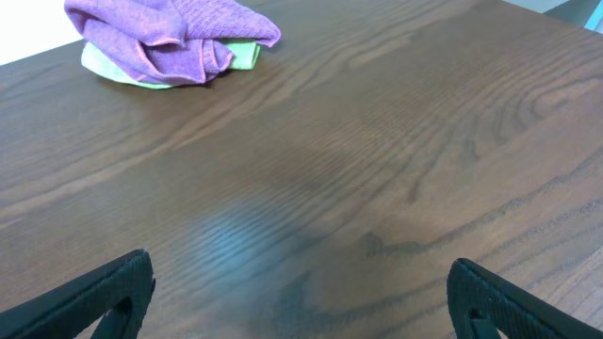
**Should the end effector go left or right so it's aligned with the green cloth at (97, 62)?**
left

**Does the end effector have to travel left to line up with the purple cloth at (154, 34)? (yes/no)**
yes

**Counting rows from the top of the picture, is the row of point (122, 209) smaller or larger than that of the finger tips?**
The row number is smaller for point (122, 209).

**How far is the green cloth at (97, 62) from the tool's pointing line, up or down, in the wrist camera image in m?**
The green cloth at (97, 62) is 0.034 m up.

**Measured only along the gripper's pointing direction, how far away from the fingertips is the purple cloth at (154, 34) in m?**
0.305 m more.

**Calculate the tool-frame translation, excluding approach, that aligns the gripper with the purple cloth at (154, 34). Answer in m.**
The gripper should go 0.167 m left and 0.066 m up.

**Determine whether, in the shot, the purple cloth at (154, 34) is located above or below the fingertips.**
The purple cloth at (154, 34) appears above the fingertips in the shot.

